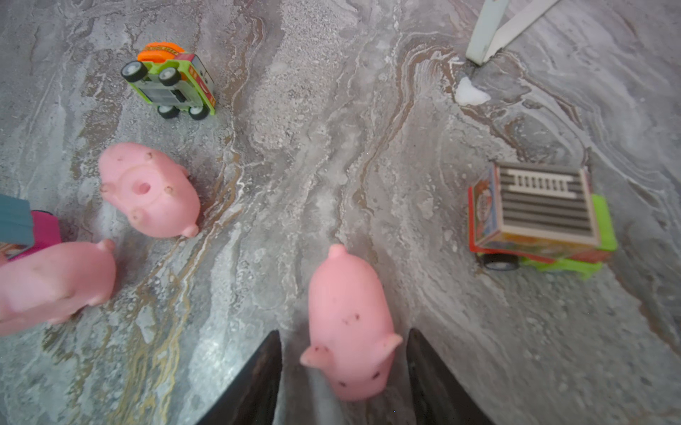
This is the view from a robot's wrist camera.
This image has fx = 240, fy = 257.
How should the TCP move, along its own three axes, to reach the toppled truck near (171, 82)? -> Left: 0.095 m, up: 0.087 m, forward: 0.084 m.
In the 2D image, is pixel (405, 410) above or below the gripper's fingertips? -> Below.
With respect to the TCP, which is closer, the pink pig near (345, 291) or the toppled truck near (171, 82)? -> The pink pig.
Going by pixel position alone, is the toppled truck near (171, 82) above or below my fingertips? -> Above.
